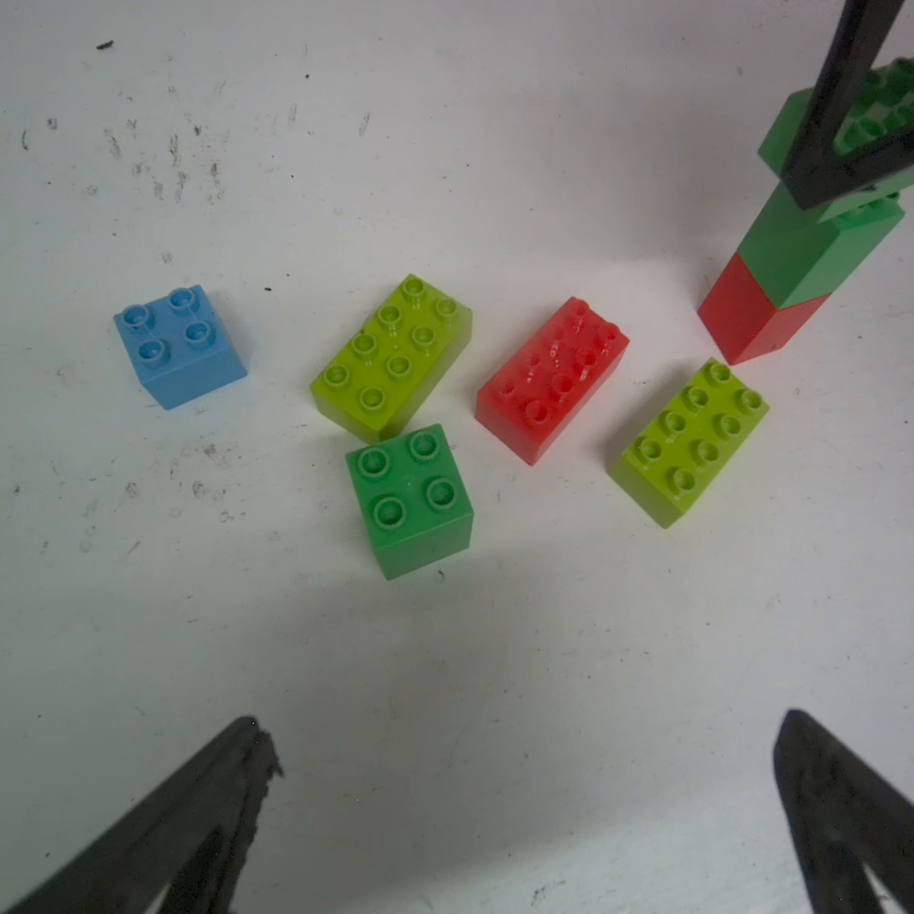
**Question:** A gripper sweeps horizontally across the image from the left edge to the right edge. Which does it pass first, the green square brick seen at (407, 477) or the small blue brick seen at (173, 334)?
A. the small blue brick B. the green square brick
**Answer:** A.

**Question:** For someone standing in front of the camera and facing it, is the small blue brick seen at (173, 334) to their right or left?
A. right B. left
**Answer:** A.

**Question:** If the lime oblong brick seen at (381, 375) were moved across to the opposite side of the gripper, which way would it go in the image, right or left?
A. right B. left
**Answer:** A.

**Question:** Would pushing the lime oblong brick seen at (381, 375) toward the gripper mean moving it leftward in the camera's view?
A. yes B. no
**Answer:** B.

